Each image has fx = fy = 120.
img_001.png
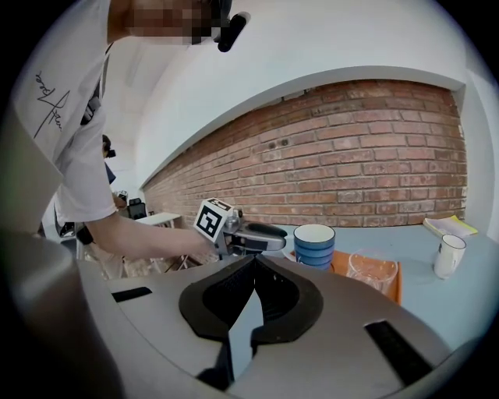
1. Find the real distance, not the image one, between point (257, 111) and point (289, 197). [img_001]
It's about 20.3 inches.
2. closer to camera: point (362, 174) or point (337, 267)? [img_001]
That's point (337, 267).
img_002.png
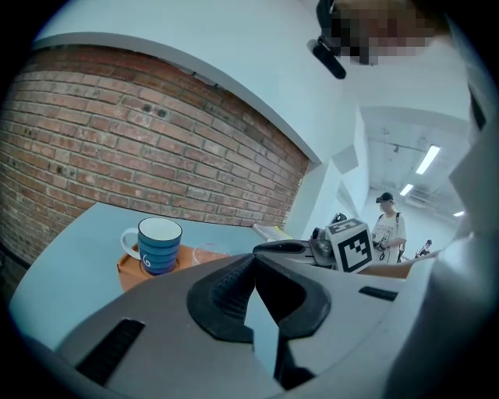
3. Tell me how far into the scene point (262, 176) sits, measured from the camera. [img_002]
Estimated at 28.9 inches.
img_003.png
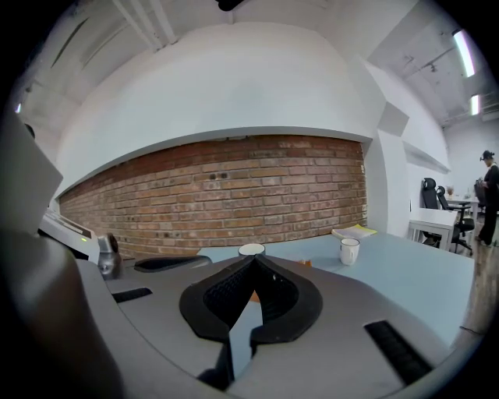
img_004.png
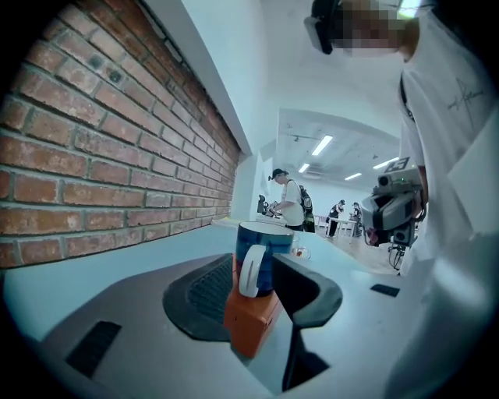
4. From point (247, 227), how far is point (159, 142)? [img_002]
It comes to 26.3 inches.
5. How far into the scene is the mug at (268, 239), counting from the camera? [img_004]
It's roughly 4.6 inches from the lens.
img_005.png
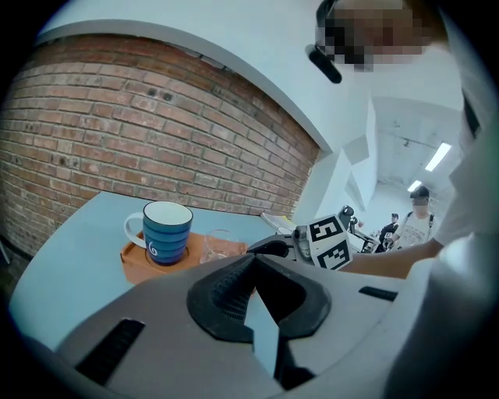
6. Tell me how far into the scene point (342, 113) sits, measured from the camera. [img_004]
I'd estimate 40.6 inches.
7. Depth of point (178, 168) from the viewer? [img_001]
46.2 inches.
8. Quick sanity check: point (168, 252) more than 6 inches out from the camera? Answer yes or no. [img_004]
yes
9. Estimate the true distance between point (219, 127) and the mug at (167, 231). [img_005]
My estimate is 19.7 inches.
